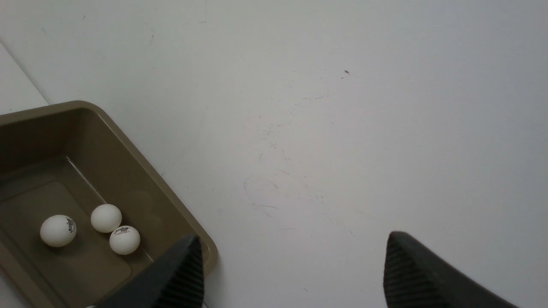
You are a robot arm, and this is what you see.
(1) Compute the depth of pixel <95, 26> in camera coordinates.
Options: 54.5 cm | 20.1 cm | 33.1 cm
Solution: 54.5 cm
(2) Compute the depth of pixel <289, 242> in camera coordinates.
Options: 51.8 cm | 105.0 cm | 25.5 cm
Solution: 51.8 cm
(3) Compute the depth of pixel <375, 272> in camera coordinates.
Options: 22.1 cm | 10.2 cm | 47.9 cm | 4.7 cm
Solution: 47.9 cm
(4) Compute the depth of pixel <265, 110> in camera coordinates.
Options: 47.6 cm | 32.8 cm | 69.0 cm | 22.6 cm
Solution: 47.6 cm
